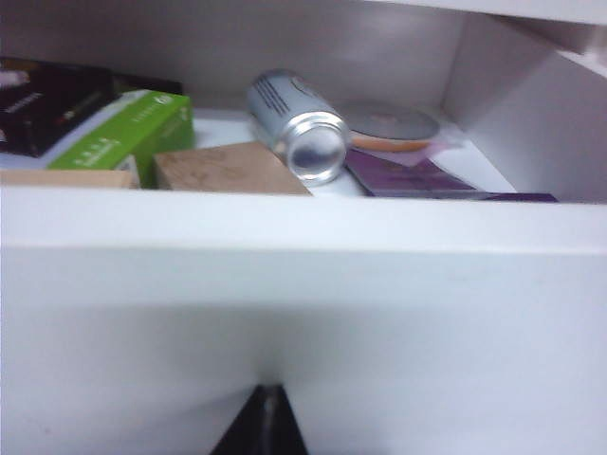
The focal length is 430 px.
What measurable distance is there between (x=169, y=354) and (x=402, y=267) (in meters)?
0.06

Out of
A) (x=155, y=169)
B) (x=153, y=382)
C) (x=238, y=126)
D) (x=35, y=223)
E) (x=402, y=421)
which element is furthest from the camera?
(x=238, y=126)

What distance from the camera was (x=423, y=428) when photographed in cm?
12.5

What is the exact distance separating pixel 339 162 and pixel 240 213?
0.893 ft

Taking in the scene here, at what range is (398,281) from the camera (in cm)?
9.0

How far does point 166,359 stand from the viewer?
9.7cm

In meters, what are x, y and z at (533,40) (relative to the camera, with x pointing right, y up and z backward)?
(0.179, 0.152, -0.349)

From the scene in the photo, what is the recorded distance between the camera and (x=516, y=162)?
380 millimetres

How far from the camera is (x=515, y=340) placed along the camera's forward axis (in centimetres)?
10.5

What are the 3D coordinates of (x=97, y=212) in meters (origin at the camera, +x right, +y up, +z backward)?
(-0.042, 0.003, -0.084)

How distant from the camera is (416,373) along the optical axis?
109mm

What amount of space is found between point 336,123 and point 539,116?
0.552ft

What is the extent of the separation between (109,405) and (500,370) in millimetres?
98

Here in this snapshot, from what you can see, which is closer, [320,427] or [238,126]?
[320,427]

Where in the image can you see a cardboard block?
[228,169]

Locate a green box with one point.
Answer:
(127,133)

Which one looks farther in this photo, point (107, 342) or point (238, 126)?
point (238, 126)

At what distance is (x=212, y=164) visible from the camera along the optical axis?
0.31 m

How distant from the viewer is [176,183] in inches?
11.18

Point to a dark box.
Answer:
(48, 103)
